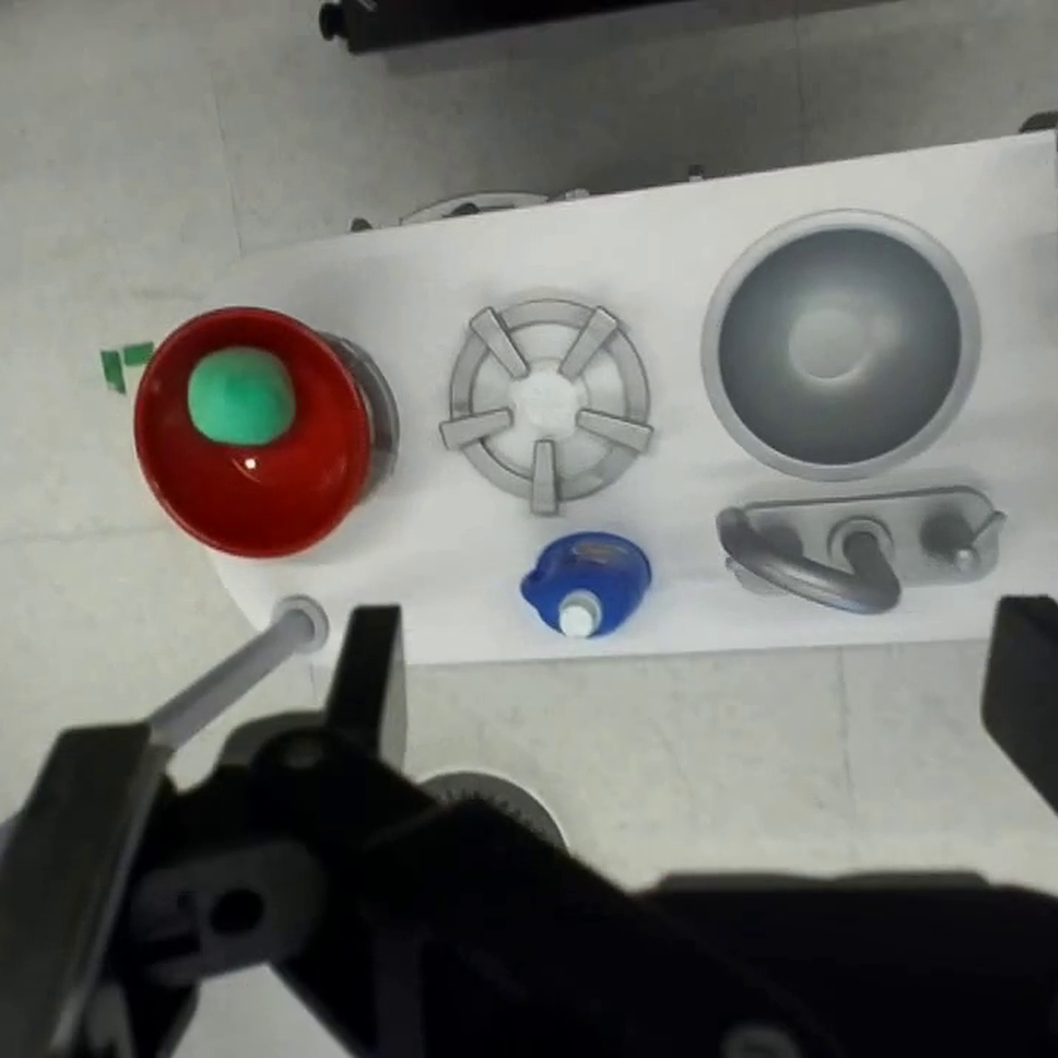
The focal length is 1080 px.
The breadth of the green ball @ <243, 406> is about 6.5 centimetres.
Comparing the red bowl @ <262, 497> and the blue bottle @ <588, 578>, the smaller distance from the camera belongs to the blue bottle.
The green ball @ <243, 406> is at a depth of 67.3 centimetres.
